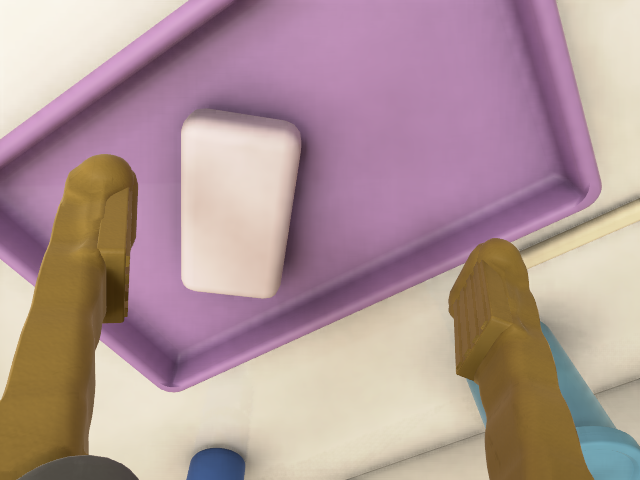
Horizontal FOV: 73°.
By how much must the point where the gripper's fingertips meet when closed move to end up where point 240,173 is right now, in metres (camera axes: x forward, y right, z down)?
(0.045, -0.030, -0.027)

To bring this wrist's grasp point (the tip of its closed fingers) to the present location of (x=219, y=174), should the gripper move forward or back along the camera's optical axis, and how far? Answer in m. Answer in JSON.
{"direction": "forward", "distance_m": 0.045}

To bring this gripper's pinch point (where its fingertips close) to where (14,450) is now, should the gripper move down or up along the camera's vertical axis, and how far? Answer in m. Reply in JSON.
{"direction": "down", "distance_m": 0.028}

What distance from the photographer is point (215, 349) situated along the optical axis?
0.860 ft

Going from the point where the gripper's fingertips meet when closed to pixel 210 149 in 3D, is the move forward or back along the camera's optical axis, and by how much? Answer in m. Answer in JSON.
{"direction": "forward", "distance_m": 0.039}

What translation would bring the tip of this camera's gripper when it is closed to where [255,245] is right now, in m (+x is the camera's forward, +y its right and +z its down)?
(0.064, -0.026, 0.003)

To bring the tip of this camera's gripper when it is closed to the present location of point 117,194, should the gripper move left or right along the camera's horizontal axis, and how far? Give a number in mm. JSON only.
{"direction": "left", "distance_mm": 47}

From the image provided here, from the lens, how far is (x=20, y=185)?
0.209m

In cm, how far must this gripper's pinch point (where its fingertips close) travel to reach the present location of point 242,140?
6.1

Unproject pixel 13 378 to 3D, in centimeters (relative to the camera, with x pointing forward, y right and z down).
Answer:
(6.3, -4.5, 2.0)

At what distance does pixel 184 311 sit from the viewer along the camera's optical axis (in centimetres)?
25.4

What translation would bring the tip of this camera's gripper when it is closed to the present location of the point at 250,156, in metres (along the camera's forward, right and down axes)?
(0.041, -0.025, -0.033)

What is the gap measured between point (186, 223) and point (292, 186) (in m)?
0.051

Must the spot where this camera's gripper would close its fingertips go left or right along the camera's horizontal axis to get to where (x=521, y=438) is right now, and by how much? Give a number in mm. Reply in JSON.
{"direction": "right", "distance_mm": 42}

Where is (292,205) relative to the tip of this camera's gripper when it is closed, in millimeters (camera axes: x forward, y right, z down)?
(63, -9, -15)

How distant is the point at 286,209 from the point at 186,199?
4.3 cm

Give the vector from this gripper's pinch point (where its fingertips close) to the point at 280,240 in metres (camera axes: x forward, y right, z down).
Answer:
(0.065, -0.015, 0.001)

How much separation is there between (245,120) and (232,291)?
0.276 feet

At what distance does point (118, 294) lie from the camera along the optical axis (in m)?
0.097

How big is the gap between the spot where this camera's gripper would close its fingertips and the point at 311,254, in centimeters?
10.0
